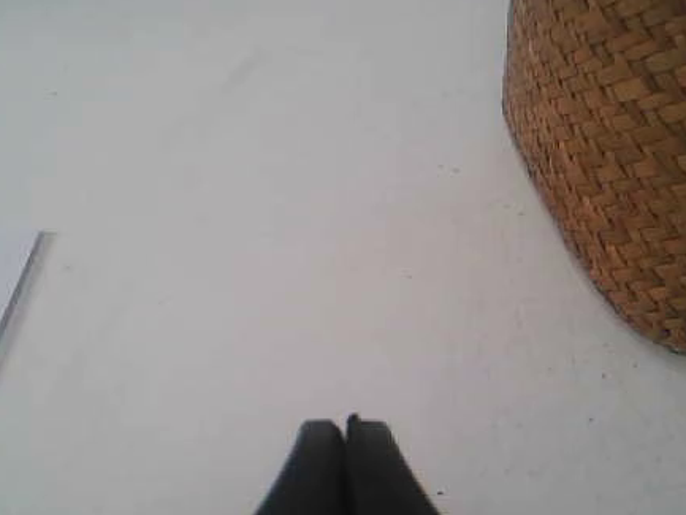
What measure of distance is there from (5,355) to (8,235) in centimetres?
6.5

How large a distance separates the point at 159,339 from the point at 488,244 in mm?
137

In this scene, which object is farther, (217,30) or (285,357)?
(217,30)

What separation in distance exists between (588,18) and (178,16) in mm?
290

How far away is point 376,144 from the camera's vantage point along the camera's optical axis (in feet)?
1.221

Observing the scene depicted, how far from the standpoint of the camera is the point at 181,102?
0.396 m

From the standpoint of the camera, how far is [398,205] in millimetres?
340

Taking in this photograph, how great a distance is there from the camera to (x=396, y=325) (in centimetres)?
29.0

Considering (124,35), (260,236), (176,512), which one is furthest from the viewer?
(124,35)

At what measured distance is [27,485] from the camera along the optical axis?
0.241 metres

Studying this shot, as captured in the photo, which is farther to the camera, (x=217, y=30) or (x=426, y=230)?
(x=217, y=30)

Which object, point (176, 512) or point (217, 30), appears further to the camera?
point (217, 30)

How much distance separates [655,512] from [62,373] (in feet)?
0.652

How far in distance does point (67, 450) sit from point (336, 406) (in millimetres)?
88

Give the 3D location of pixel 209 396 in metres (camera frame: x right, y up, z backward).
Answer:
(-0.045, -0.048, -0.265)

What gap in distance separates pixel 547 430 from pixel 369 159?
0.157m

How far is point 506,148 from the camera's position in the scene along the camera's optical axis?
1.216 ft

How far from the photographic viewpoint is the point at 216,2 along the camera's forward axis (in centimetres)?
47.5

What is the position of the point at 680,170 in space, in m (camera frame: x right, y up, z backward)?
(0.096, 0.025, -0.225)

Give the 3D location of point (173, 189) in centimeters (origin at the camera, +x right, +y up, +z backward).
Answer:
(-7.5, 3.0, -34.6)

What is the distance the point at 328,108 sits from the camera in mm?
394

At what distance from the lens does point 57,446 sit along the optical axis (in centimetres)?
25.2

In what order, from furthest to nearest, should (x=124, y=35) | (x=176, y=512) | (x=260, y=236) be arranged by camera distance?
(x=124, y=35) > (x=260, y=236) > (x=176, y=512)
